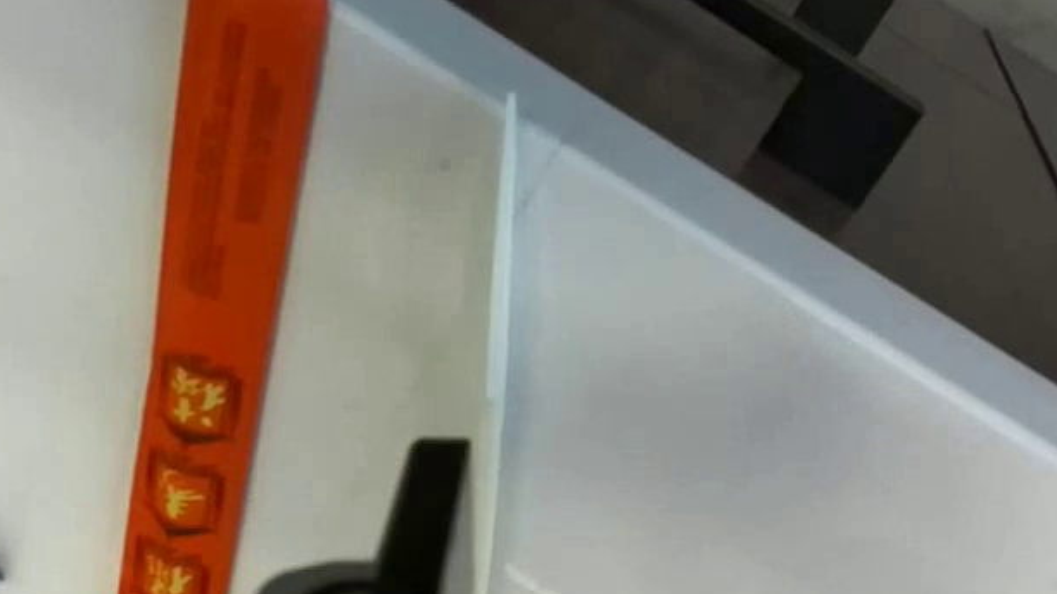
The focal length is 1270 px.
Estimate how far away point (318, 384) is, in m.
0.292
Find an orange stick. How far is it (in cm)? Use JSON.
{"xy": [258, 21], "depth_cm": 25.9}
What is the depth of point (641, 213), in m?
0.261
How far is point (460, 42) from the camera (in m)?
0.267
